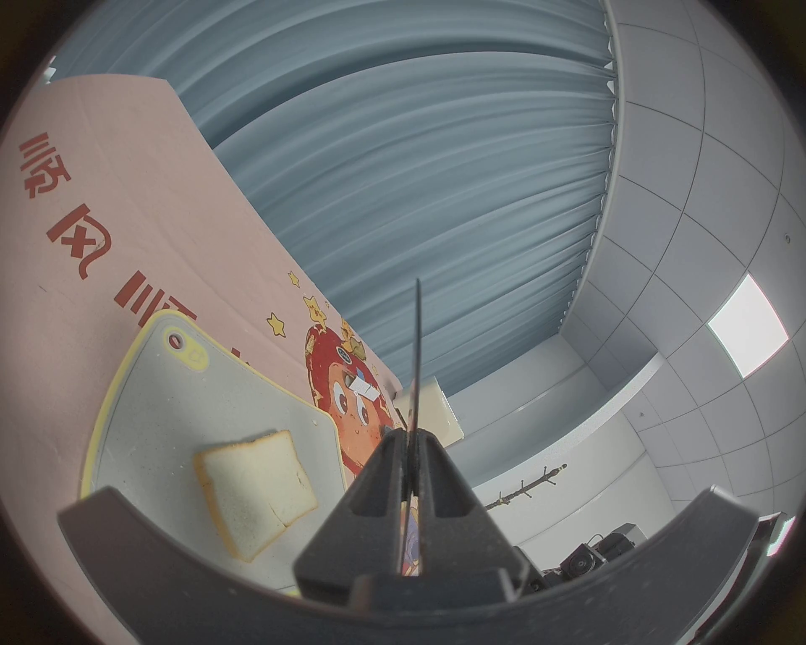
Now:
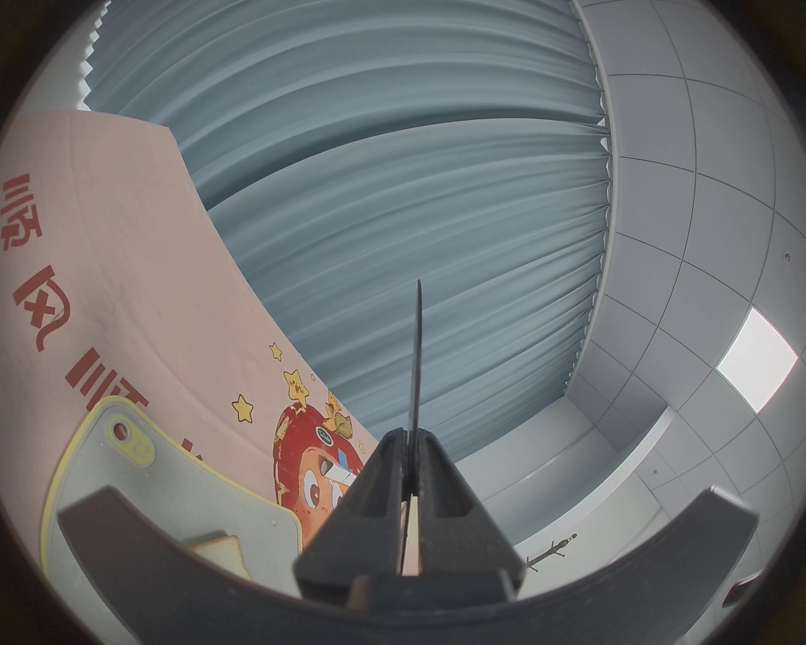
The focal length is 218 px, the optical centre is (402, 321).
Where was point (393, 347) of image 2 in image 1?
[396, 280]
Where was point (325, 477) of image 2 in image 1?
[349, 388]
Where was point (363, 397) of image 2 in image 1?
[367, 332]
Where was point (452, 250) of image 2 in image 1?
[451, 181]
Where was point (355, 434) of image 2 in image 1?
[368, 358]
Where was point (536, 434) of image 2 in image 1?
[530, 368]
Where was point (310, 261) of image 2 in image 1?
[309, 199]
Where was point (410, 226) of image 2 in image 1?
[408, 157]
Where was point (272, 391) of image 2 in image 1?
[296, 312]
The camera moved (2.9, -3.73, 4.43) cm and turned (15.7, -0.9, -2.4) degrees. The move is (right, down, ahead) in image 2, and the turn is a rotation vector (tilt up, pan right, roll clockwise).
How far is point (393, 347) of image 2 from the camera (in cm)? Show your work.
Match in image 1: (396, 280)
Lens distortion: small
Corrected for the turn = (396, 280) rotated by (-15.7, 0.9, 2.4) degrees = (400, 340)
Disparity in x = 400 - 393 = 7 px, too small to triangulate
Depth ≈ 123.5 cm
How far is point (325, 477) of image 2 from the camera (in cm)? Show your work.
Match in image 1: (349, 388)
Lens distortion: too large to triangulate
Depth ≈ 32.5 cm
